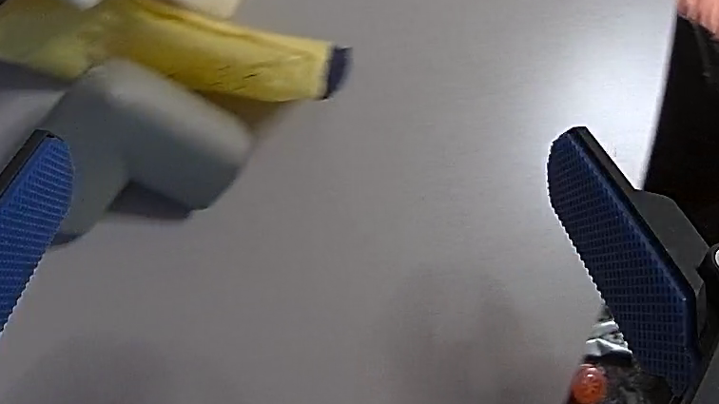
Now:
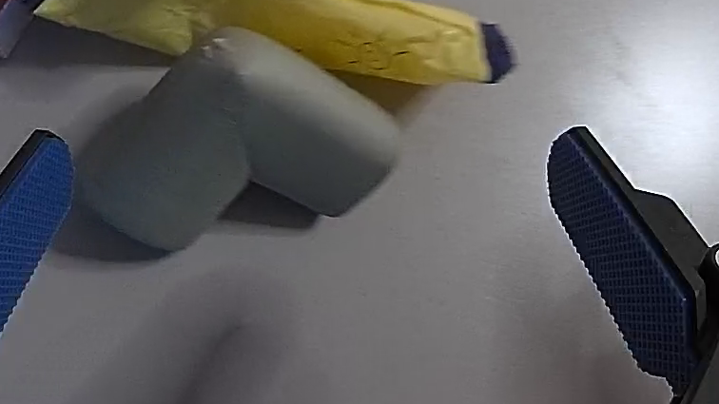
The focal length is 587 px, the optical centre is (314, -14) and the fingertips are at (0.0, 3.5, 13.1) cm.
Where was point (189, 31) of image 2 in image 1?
[85, 61]
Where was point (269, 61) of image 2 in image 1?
[141, 85]
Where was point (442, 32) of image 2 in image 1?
[285, 58]
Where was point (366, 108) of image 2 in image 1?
[223, 121]
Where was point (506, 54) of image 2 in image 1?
[341, 74]
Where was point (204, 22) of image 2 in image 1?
[97, 53]
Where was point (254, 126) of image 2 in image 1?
[124, 136]
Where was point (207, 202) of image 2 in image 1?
[97, 198]
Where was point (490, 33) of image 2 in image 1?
[338, 56]
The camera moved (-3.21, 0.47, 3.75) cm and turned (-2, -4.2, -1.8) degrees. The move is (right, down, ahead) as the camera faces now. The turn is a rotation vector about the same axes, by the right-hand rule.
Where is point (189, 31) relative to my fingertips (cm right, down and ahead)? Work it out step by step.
Same point in image 1: (85, 61)
Lens distortion: too large to triangulate
Depth ≈ 17.2 cm
Right of the camera = (x - centre x) · depth / focal length = (189 - 314) · 17.2 / 587 = -3.7 cm
Down from the camera = (y - centre y) · depth / focal length = (31 - (-14)) · 17.2 / 587 = 1.3 cm
Offset = (right, down, depth) - fingertips = (-3.7, 1.3, 17.2) - (0.0, 3.5, 13.1) = (-3.7, -2.2, 4.1) cm
Between the fingers? no
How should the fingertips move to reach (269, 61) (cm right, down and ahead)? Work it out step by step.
Same point in image 1: (141, 85)
Lens distortion: too large to triangulate
Depth ≈ 13.6 cm
Right of the camera = (x - centre x) · depth / focal length = (269 - 314) · 13.6 / 587 = -1.0 cm
Down from the camera = (y - centre y) · depth / focal length = (61 - (-14)) · 13.6 / 587 = 1.7 cm
Offset = (right, down, depth) - fingertips = (-1.0, 1.7, 13.6) - (0.0, 3.5, 13.1) = (-1.0, -1.8, 0.5) cm
Between the fingers? maybe
